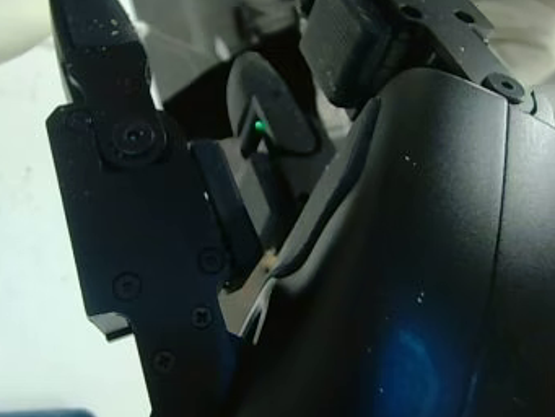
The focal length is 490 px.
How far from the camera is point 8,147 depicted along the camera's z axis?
352mm

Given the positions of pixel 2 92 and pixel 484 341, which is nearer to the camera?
pixel 484 341

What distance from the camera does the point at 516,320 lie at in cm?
6.2

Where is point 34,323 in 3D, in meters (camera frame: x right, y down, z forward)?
(-0.173, 0.082, 0.344)

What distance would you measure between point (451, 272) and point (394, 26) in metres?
0.05

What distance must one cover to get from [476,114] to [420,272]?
0.03m

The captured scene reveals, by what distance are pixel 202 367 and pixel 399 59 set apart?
64 mm

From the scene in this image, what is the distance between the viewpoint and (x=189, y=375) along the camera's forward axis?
0.07m

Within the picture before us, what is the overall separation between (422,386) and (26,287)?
348mm

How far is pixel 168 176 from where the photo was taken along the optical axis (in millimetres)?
80

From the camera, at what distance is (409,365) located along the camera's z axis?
0.190 ft

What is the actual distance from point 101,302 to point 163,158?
2.5cm

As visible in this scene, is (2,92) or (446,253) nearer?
(446,253)

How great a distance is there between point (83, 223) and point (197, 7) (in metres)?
2.78

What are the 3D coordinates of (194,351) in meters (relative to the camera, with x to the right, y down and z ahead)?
(-0.012, 0.021, 0.073)

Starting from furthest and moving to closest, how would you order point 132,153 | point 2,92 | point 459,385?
point 2,92, point 132,153, point 459,385

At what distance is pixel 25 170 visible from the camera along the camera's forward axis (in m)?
0.36

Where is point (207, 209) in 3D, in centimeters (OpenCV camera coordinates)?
(-1.2, 0.0, 8.0)

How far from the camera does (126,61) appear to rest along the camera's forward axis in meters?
0.09

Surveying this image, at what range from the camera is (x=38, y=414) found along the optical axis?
32.6 cm

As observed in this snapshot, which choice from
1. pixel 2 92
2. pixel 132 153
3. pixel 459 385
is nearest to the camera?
pixel 459 385

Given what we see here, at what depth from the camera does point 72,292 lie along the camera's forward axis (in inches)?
15.19

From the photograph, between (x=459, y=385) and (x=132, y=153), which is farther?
(x=132, y=153)
